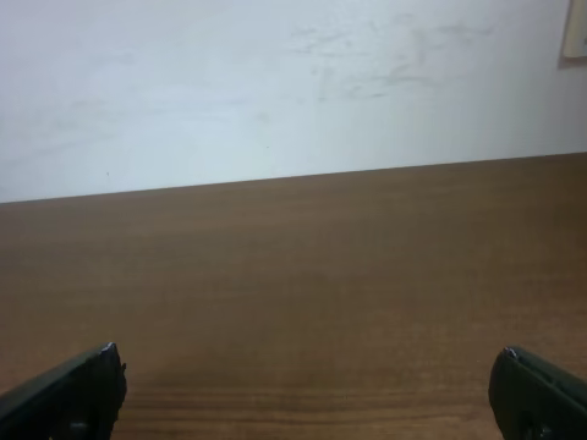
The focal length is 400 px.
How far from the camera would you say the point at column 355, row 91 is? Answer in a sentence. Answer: From where the picture was taken, the point at column 355, row 91 is about 56.4 centimeters away.
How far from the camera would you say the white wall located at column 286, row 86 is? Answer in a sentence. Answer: From where the picture was taken, the white wall located at column 286, row 86 is about 56.6 centimeters away.
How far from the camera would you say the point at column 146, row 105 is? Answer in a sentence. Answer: From where the picture was taken, the point at column 146, row 105 is about 59.1 centimeters away.
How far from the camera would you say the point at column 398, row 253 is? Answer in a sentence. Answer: From where the picture was taken, the point at column 398, row 253 is about 42.2 centimeters away.
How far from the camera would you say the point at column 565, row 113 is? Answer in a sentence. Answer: From where the picture was taken, the point at column 565, row 113 is about 55.9 centimeters away.
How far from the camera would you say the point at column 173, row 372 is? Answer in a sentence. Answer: From where the picture was taken, the point at column 173, row 372 is about 32.1 centimeters away.
